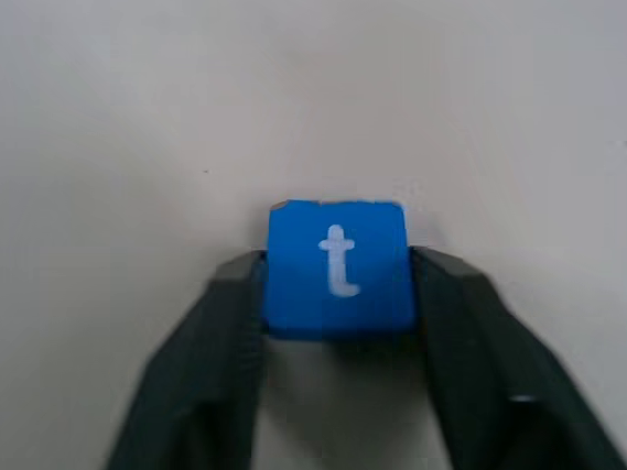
width across the blue block at (339, 281): 3.1 centimeters
depth to the blue block at (339, 281): 9.4 centimeters
